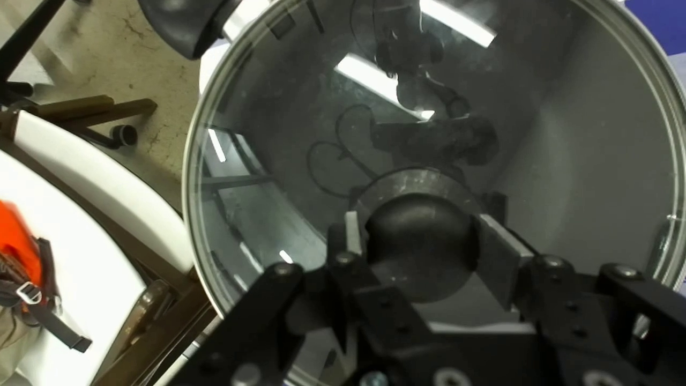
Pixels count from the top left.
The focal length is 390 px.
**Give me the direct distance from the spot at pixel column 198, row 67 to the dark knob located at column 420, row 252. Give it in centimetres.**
They're about 103.6 centimetres apart.

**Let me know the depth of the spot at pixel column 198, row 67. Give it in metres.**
1.036 metres or so.

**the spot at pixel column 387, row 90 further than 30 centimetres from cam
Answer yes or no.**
no

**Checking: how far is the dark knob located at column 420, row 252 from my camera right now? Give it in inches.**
About 6.1 inches from the camera.

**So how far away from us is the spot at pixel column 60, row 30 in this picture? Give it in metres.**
I'd estimate 1.089 metres.

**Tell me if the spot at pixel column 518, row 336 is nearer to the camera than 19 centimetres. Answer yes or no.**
yes

